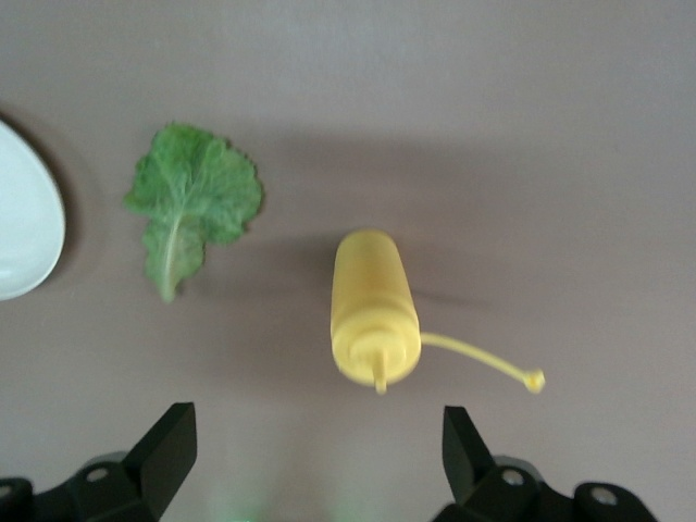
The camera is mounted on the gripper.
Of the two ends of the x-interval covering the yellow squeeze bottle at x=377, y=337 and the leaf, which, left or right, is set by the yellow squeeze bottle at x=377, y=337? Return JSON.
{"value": "right"}

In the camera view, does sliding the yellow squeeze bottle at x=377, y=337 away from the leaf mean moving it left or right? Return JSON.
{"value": "right"}

